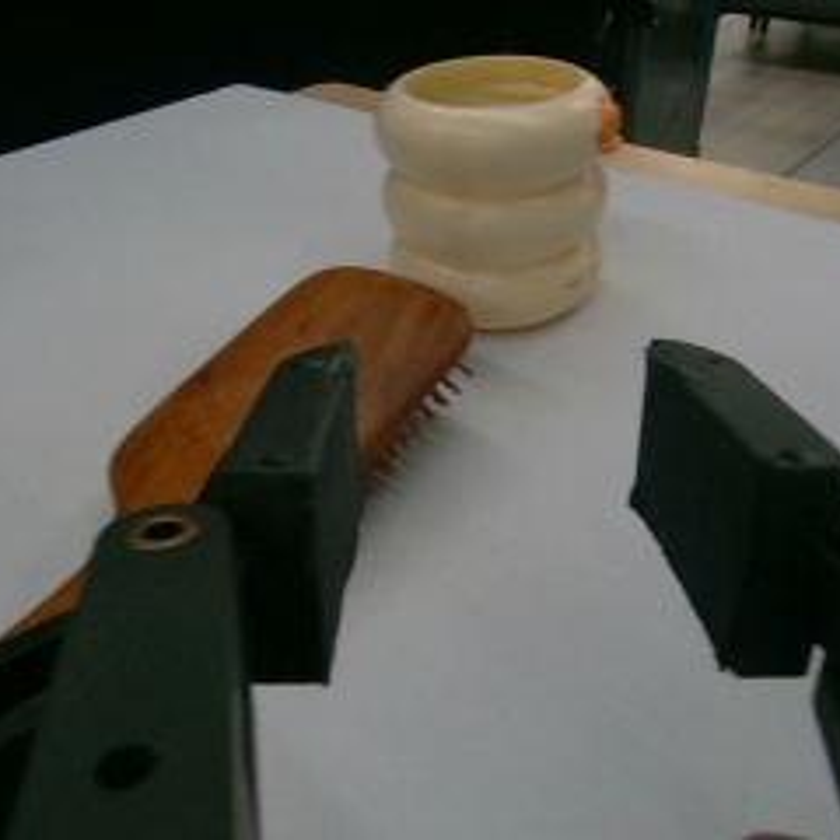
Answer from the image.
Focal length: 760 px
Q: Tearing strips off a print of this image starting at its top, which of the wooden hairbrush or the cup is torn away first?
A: The cup
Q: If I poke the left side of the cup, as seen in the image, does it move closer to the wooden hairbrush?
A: No
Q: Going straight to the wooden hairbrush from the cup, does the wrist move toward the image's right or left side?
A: Left
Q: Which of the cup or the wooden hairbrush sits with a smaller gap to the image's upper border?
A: The cup
